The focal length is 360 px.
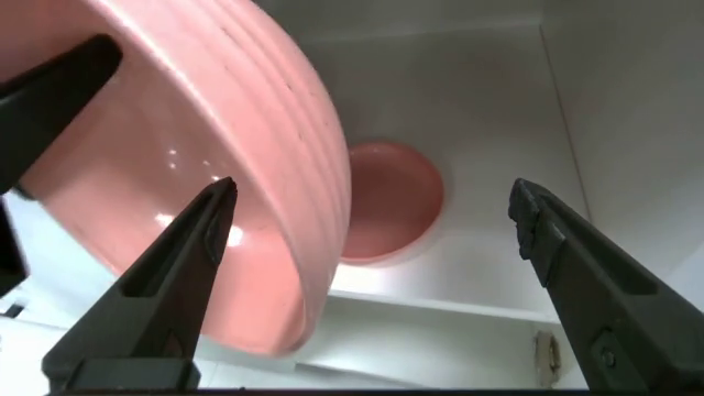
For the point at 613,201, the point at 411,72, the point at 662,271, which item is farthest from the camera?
the point at 411,72

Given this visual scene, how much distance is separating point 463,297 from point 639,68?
20.9 cm

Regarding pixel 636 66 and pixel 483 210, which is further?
pixel 483 210

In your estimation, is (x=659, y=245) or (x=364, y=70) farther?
(x=364, y=70)

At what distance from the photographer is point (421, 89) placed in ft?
1.561

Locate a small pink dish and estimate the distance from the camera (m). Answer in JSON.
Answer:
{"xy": [396, 204], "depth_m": 0.355}

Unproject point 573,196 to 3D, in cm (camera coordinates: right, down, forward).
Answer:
(21.0, -0.4, 33.3)

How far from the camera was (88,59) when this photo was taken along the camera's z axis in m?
0.137

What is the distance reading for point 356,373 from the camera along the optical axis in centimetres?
54.1

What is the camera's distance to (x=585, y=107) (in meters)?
0.343

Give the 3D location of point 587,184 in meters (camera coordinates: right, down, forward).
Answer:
(0.220, -0.016, 0.328)

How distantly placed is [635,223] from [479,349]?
338 mm

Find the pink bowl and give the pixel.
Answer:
(221, 165)

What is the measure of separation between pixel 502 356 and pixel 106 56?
0.552 metres

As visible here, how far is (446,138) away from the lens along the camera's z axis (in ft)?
1.353

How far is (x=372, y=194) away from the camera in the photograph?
0.371m

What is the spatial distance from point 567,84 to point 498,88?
7.6cm

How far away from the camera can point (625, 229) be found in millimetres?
256

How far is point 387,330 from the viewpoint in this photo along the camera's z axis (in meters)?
0.563
